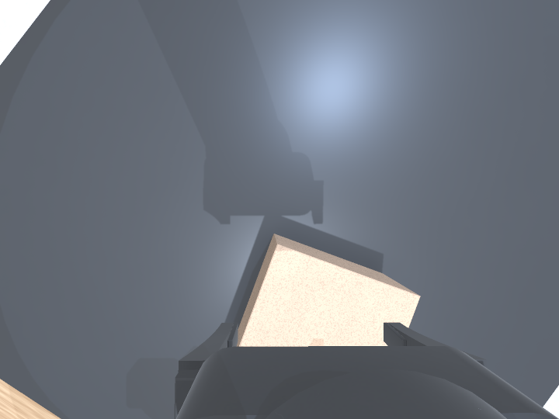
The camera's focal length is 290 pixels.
Within 50 millimeters, is the end effector aimed at the box at pixel (321,300)? True or false?
True.
Seen from my wrist camera, is pixel (468,53) above or below my line, and how far? Use mm.
248 millimeters up.
Tell me how the hand must move, in its own frame, to be at pixel (353,285). Use mm.
48 millimeters right, 5 millimeters up, 85 millimeters forward.
how far forward along the gripper's pointing direction is pixel (421,305) relative to the finger tips
Use mm.
172 millimeters.
What left-right shift would put the TCP in line with pixel (421,305)? Use mm.
150 millimeters right.
The box at pixel (321,300): still ahead of the fingertips after they advance 60 millimeters in the direction they face? True or false?
True.
